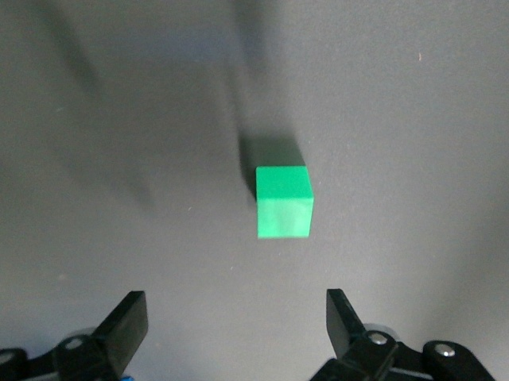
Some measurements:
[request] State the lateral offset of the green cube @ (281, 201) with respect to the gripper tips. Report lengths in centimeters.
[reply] right: 2.6
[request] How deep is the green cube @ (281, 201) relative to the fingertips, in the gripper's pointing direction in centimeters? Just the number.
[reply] 3.2
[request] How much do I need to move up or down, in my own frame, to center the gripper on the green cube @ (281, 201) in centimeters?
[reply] up: 5.5
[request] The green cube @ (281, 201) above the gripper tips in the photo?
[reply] yes
